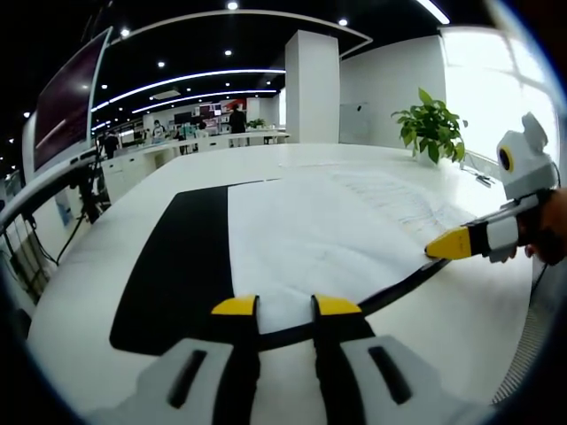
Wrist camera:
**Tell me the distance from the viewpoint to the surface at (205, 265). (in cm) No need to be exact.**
Roughly 16cm.

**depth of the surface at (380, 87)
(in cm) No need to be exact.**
The surface at (380, 87) sits about 236cm away.

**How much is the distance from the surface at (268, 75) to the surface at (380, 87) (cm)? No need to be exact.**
Somewhere around 423cm.

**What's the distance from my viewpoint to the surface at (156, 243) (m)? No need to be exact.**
0.18m or so.

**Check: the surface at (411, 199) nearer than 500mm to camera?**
yes

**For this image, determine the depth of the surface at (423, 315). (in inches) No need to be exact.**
Estimated at 4in.

